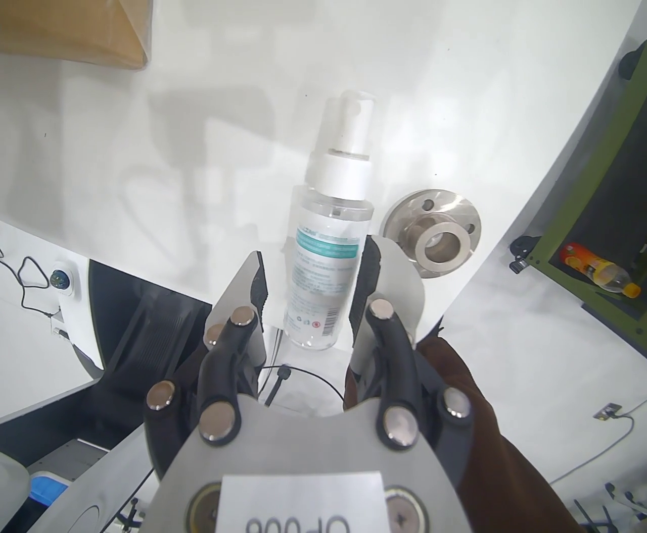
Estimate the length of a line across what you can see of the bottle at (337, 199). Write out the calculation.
Actual size ≈ 13.5 cm
Opposite edges: (300, 346), (365, 93)
Apparent size = √((365 − 300)² + (346 − 93)²) = 261 px
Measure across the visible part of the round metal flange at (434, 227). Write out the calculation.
Actual size ≈ 4.9 cm
Opposite edges: (406, 197), (465, 261)
Apparent size = √((465 − 406)² + (261 − 197)²) = 87 px
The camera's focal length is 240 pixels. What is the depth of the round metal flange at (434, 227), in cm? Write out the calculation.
Distance = focal length × actual size ÷ apparent size = 240 × 4.9 ÷ 87 = 13.5 cm
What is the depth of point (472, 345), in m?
0.944
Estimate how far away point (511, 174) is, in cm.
13.0
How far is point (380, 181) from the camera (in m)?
0.141
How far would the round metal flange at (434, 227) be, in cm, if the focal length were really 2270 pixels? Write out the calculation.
Distance = focal length × actual size ÷ apparent size = 2270 × 4.9 ÷ 87 = 127.9 cm
